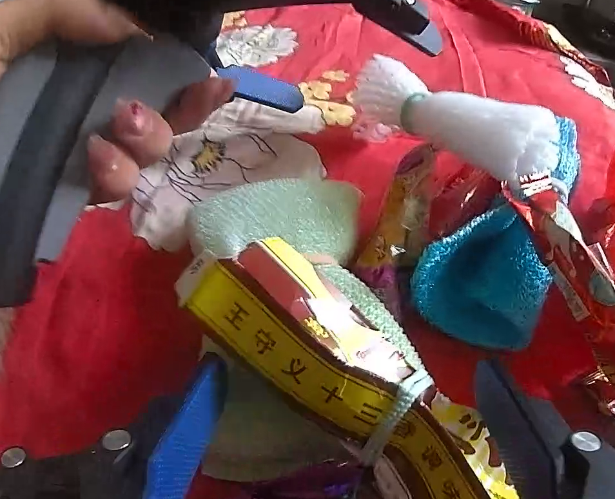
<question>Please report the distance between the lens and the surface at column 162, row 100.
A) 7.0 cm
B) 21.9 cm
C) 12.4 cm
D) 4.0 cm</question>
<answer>C</answer>
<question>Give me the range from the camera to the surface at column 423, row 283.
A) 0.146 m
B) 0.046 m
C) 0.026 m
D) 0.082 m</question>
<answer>A</answer>
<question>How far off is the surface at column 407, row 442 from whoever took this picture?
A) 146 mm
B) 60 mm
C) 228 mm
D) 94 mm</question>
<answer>D</answer>
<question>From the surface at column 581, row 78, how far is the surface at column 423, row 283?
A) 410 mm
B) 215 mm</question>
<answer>A</answer>
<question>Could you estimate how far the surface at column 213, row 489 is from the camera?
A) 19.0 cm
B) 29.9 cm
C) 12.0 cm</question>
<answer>C</answer>
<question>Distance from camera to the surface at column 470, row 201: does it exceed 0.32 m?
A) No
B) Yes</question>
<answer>A</answer>
